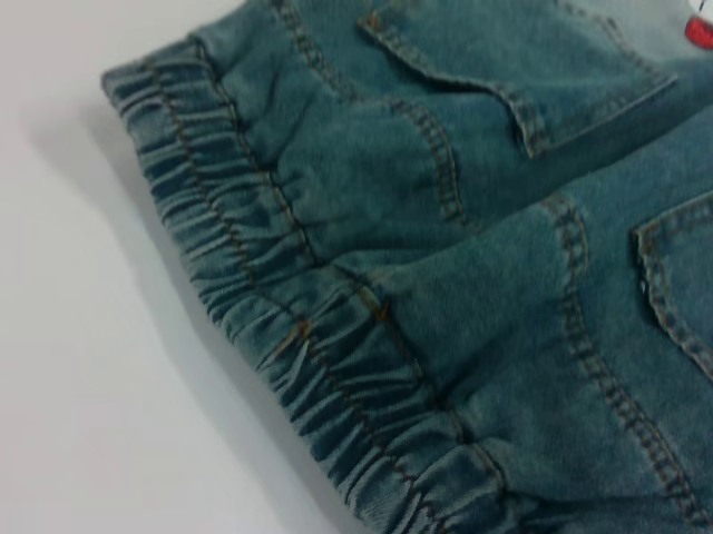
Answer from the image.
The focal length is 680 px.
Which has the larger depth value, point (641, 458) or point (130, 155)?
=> Point (130, 155)
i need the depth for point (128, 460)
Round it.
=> Roughly 8 inches
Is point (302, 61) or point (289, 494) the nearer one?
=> Point (289, 494)
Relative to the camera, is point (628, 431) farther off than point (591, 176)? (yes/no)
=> No
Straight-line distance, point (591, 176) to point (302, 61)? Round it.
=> Roughly 5 inches
